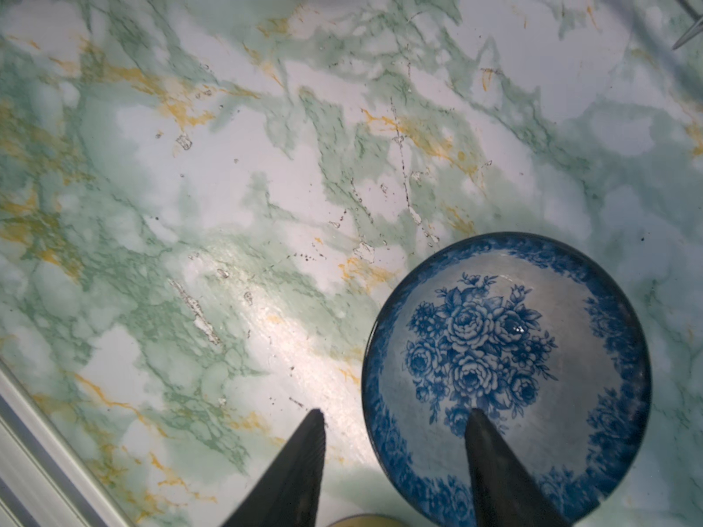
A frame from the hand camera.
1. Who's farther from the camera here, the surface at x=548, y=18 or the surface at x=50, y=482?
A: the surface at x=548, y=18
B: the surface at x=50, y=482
B
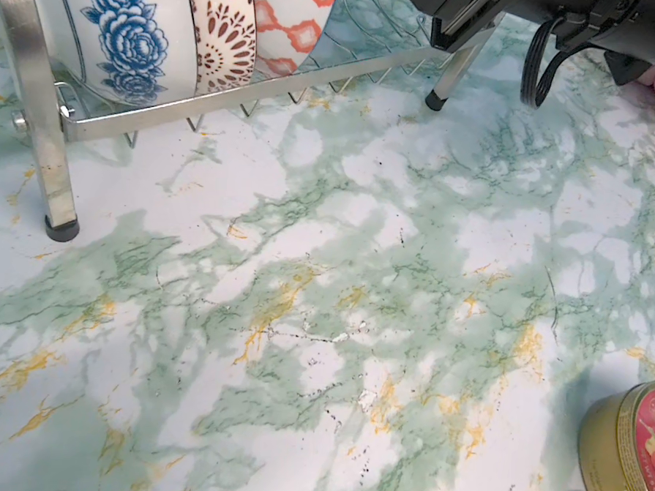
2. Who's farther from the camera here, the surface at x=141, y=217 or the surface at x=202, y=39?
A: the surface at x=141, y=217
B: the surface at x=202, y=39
A
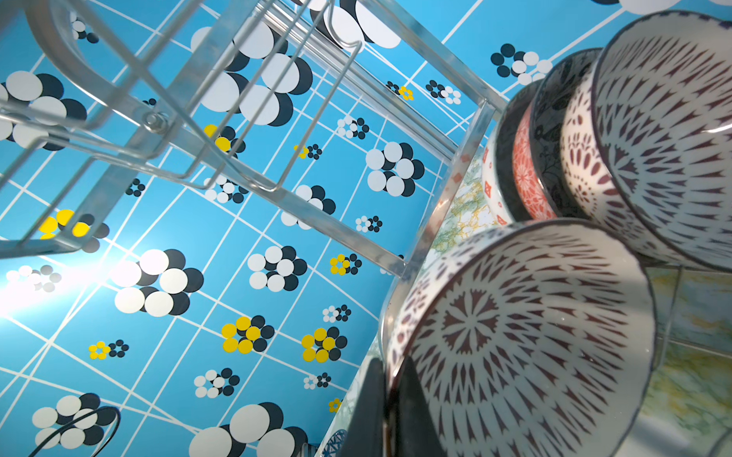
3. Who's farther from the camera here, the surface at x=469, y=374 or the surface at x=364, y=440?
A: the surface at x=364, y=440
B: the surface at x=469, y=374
B
